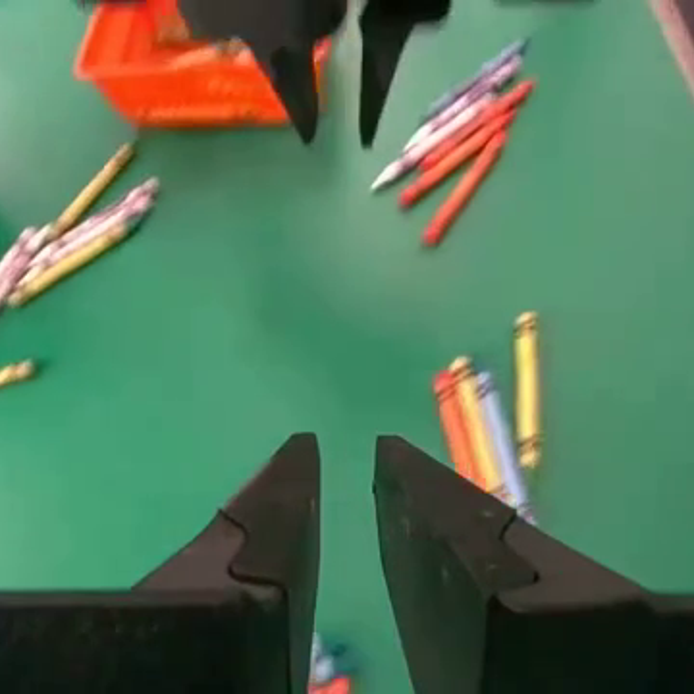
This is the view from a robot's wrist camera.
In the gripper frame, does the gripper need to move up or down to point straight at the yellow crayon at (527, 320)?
down
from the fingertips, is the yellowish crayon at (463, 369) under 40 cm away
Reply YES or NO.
YES
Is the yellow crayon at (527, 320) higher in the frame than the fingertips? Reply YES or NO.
YES
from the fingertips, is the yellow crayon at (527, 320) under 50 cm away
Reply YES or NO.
YES
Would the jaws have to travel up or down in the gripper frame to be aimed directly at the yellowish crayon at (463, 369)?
down
